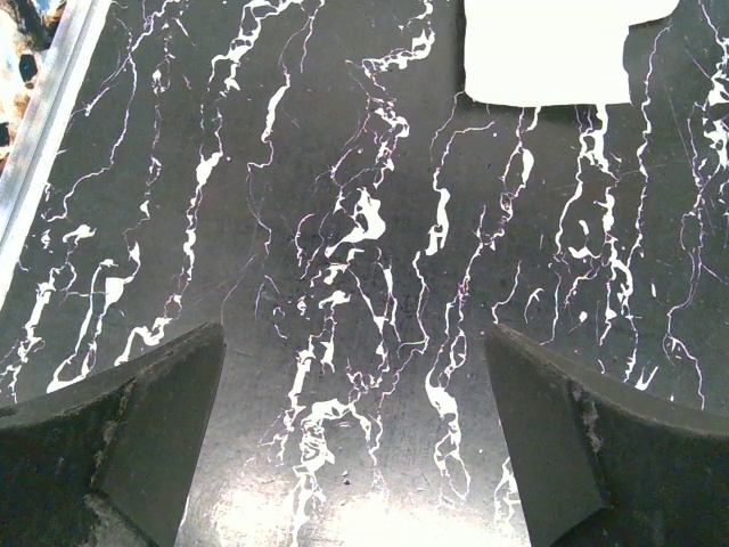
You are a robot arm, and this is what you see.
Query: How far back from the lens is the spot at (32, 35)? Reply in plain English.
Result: Roughly 36.5 centimetres from the viewpoint.
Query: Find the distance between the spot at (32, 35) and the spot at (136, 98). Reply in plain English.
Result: It comes to 12.2 centimetres.
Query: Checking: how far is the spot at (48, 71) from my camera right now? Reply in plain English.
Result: Looks like 37.9 centimetres.
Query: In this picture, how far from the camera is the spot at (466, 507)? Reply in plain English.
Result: Maybe 30.5 centimetres.
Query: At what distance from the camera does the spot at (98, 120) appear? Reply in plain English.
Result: Roughly 33.3 centimetres.
